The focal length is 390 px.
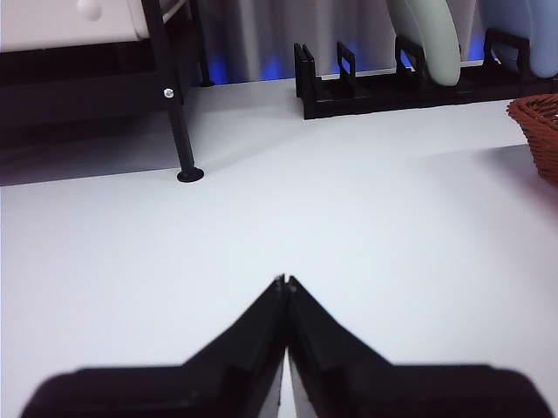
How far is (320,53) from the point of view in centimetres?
73.6

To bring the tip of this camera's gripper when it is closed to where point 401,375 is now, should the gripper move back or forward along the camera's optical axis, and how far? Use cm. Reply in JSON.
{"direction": "back", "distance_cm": 7.8}

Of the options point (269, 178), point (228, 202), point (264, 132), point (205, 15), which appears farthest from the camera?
point (205, 15)

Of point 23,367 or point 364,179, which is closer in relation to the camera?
point 23,367

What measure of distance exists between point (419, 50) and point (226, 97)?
0.309 metres

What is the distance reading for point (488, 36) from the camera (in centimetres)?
62.5

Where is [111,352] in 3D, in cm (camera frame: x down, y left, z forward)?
(8.8, 10.7, 24.4)

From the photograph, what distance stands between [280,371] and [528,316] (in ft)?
0.660

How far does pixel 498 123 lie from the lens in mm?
495

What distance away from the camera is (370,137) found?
0.486 m

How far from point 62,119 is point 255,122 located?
25.8 cm

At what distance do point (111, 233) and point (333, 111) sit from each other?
33.8 centimetres

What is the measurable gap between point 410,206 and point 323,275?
117mm

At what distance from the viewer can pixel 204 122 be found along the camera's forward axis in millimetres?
570

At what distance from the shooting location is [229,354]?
8.2cm

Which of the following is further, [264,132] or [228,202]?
[264,132]

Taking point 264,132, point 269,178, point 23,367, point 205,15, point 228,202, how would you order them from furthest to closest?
point 205,15 → point 264,132 → point 269,178 → point 228,202 → point 23,367

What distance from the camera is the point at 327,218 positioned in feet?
1.137

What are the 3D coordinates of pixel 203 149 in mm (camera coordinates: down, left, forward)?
(-75, 101, 488)

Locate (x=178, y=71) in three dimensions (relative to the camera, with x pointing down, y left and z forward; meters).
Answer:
(-0.133, 0.103, 0.381)

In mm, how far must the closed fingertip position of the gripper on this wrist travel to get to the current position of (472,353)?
153

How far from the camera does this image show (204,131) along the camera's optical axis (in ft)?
1.771

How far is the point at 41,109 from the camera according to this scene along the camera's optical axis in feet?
1.146

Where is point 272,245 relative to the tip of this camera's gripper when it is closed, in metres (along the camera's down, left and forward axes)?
(0.002, 0.011, 0.187)

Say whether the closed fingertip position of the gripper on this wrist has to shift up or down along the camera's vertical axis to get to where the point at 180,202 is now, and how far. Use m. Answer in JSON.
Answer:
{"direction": "up", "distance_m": 0.034}

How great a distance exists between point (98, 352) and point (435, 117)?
0.471m
